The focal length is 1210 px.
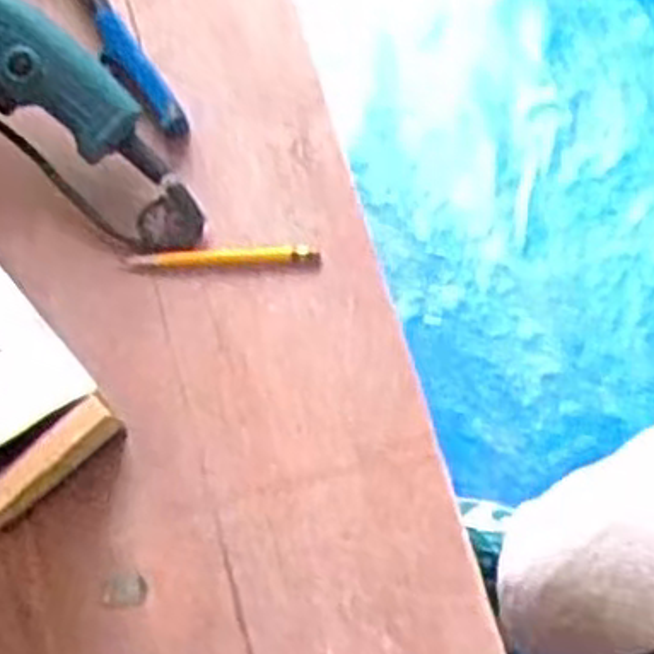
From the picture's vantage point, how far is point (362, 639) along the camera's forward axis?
2.217 ft

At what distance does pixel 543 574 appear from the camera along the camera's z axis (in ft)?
2.508

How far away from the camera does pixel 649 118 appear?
1.610 meters

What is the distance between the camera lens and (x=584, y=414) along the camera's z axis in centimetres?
147.2

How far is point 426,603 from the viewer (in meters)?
0.684

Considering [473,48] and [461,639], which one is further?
[473,48]

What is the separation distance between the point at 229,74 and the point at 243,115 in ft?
0.104

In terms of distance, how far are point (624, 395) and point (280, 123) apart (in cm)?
83.1

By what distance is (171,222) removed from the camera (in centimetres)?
75.3

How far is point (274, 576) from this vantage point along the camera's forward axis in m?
0.690

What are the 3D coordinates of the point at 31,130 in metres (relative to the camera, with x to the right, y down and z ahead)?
(-0.183, -0.122, 0.757)

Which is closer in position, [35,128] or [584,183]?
[35,128]

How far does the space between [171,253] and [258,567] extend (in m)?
0.199

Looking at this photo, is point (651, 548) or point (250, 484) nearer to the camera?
point (651, 548)

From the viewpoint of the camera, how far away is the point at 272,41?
2.649ft

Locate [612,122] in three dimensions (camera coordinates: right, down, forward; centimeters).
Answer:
(38.5, -27.7, 161.3)

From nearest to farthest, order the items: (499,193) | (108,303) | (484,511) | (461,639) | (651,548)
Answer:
(651,548) → (461,639) → (108,303) → (484,511) → (499,193)

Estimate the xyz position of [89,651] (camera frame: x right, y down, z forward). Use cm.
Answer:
(-13.0, 17.7, 67.9)

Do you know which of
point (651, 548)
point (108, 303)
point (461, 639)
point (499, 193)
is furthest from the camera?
point (499, 193)

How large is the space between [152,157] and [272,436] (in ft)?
0.627

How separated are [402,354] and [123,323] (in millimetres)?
170

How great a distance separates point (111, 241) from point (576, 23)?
109.1 cm

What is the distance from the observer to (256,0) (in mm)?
821
